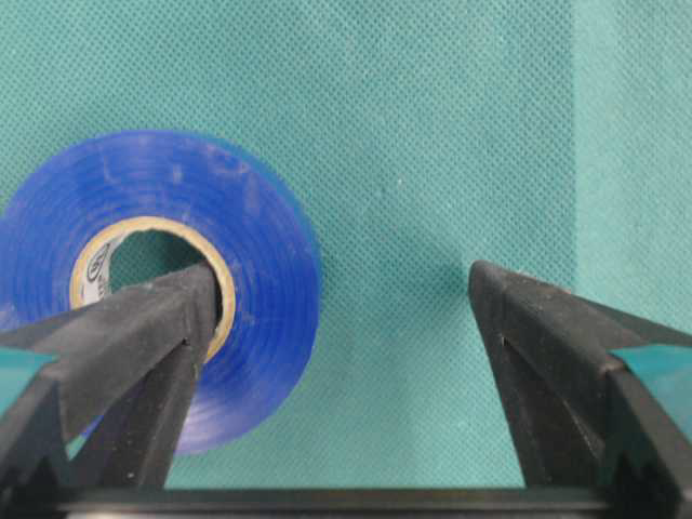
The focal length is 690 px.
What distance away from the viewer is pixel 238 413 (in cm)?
16.2

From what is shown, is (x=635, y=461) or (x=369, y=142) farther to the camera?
(x=369, y=142)

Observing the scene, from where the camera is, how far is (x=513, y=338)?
0.440 ft

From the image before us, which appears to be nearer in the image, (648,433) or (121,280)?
(648,433)

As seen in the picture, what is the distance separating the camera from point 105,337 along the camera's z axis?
11.0 centimetres

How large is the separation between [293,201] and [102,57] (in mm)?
59

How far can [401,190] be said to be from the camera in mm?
172

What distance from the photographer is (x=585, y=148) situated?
0.170 m

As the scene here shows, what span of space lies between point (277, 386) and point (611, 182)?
0.316 ft

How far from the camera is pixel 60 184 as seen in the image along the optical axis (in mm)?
155

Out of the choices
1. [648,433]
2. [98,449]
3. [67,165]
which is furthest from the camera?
[67,165]

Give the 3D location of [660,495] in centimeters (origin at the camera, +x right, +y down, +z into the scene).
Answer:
(3.9, 2.9, 8.3)

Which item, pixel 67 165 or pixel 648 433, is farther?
pixel 67 165

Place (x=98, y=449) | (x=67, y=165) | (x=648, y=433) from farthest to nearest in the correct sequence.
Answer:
(x=67, y=165)
(x=98, y=449)
(x=648, y=433)

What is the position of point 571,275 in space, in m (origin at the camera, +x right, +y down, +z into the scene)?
(0.060, 0.005, 0.175)

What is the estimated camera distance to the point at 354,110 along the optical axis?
0.554 ft

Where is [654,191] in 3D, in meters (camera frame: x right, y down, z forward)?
(0.080, -0.016, 0.172)

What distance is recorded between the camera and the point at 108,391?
0.106m

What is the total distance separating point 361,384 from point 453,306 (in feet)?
0.103

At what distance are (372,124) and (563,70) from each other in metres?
0.048

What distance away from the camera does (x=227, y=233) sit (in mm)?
155

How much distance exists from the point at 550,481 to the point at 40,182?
0.406 feet

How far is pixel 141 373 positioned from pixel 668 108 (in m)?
0.138
